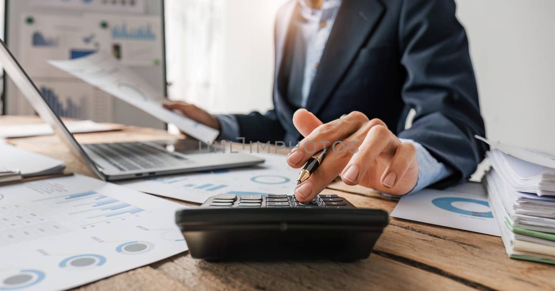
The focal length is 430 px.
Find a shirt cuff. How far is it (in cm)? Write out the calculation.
Location: (427, 168)
Endpoints: (411, 139), (434, 182)
Apparent size = √((434 - 411)² + (182 - 139)²) = 49 px
Actual size ≈ 5.5 cm
Depth = focal length × actual size / apparent size = 430 × 5.5 / 49 = 48.3 cm
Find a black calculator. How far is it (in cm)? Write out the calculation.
Location: (280, 229)
Endpoints: (177, 224), (382, 229)
Apparent size = √((382 - 177)² + (229 - 224)²) = 205 px
Actual size ≈ 13.4 cm
Depth = focal length × actual size / apparent size = 430 × 13.4 / 205 = 28.1 cm
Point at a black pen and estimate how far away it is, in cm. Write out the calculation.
Location: (310, 166)
Endpoints: (297, 184), (324, 148)
Apparent size = √((324 - 297)² + (184 - 148)²) = 45 px
Actual size ≈ 3.9 cm
Depth = focal length × actual size / apparent size = 430 × 3.9 / 45 = 37.3 cm
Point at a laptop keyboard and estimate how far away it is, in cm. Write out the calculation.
Location: (136, 155)
Endpoints: (83, 145), (186, 161)
Apparent size = √((186 - 83)² + (161 - 145)²) = 104 px
Actual size ≈ 14.6 cm
Depth = focal length × actual size / apparent size = 430 × 14.6 / 104 = 60.4 cm
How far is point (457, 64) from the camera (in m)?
0.649
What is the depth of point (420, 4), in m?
0.725
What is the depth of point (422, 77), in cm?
67.2
